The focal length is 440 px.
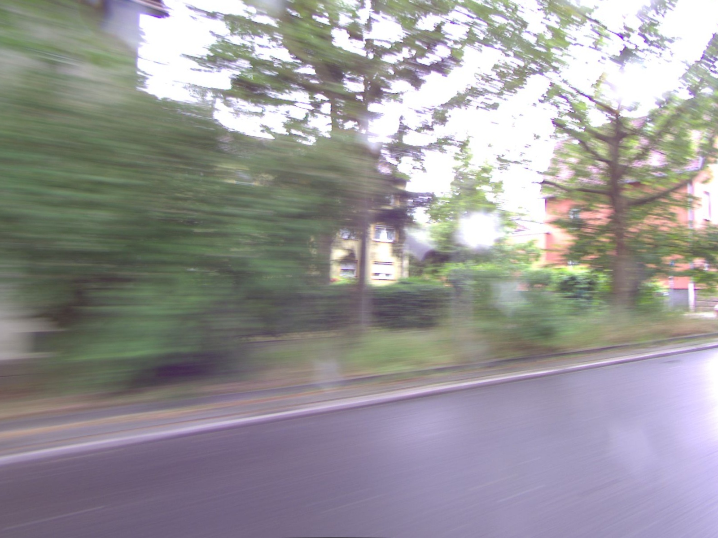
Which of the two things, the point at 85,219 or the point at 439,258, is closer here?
the point at 85,219

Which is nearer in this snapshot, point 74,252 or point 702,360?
point 74,252

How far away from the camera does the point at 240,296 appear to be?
187 inches

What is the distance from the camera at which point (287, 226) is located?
5.17 m

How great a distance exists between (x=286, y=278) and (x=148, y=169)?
1869mm

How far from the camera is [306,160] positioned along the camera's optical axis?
5045 millimetres

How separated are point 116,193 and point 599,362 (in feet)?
25.1

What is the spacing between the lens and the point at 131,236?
4.15 metres

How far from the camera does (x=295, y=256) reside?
5.16 m

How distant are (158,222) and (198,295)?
82 centimetres

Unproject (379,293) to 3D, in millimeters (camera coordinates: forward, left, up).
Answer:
(13510, -617, -720)

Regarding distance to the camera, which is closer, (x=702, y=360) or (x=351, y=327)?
(x=351, y=327)

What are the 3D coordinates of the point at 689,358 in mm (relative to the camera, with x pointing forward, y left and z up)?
(8359, -6008, -1578)

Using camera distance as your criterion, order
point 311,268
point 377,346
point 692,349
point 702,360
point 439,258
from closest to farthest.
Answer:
point 311,268 < point 377,346 < point 702,360 < point 692,349 < point 439,258

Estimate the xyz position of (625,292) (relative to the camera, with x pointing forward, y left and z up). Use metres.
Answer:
(11.67, -6.82, -0.58)

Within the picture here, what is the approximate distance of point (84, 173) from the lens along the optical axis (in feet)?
13.0

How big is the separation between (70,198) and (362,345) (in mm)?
4249

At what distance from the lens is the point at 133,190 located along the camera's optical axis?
3.95 metres

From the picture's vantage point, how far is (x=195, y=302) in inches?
177

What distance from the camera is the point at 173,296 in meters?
4.15

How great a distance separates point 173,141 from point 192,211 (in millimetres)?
740

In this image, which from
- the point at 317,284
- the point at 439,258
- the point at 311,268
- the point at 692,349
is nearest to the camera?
the point at 311,268

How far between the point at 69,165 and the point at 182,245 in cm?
121
